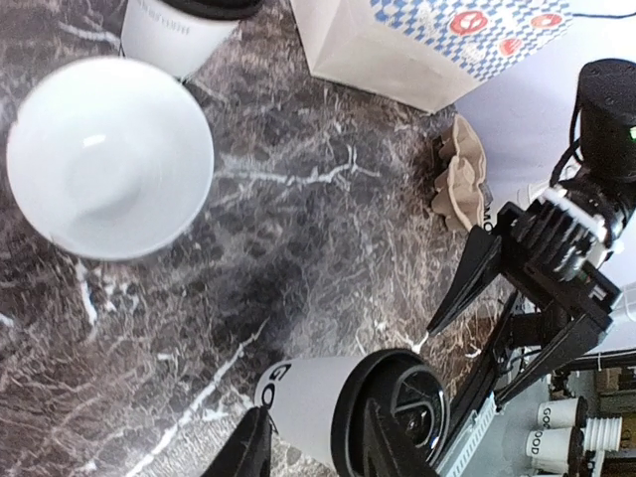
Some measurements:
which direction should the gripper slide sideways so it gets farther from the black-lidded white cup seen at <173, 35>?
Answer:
right
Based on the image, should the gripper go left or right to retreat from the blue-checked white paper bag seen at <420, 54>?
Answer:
left
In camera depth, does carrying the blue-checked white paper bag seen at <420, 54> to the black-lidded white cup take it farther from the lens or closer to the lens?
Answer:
closer
